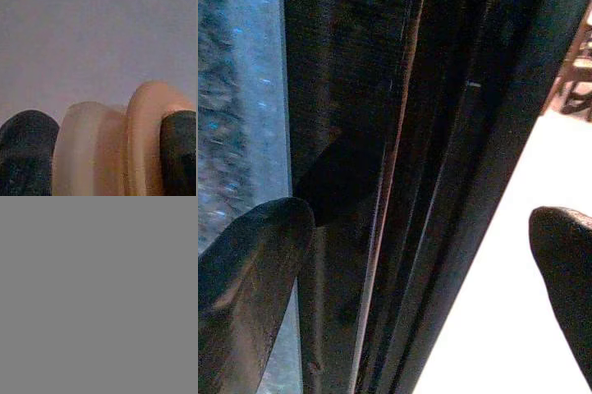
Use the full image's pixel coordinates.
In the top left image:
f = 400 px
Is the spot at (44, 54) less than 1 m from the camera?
yes
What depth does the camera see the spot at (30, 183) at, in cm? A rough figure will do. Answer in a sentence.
Looking through the camera, the spot at (30, 183) is about 7 cm away.
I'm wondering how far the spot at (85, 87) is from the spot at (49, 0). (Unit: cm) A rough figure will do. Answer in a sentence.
Going straight from the spot at (49, 0) to the spot at (85, 87) covers 15 cm.
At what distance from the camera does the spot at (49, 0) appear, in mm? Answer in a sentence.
The distance between the lens and the spot at (49, 0) is 636 mm.
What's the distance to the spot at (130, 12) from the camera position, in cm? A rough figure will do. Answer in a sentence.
The spot at (130, 12) appears at a camera distance of 63 cm.
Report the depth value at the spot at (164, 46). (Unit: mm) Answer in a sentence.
From the lens, the spot at (164, 46) is about 627 mm away.
